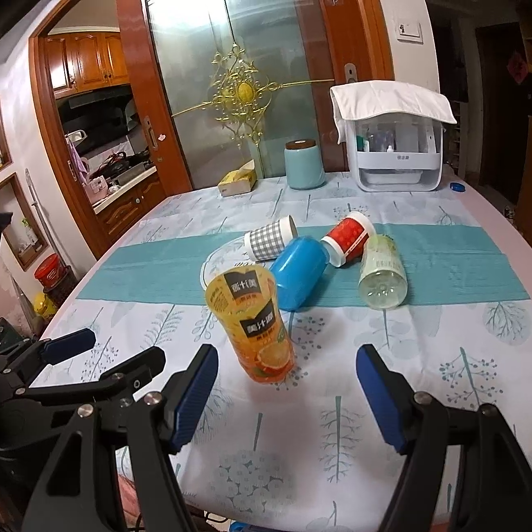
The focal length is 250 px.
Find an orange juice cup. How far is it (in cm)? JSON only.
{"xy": [241, 296], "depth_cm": 24.9}
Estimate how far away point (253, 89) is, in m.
0.648
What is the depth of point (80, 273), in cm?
135.5
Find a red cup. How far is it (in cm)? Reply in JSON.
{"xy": [343, 242], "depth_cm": 37.4}
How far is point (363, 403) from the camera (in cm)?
23.4
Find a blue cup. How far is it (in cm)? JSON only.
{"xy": [300, 264], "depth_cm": 34.2}
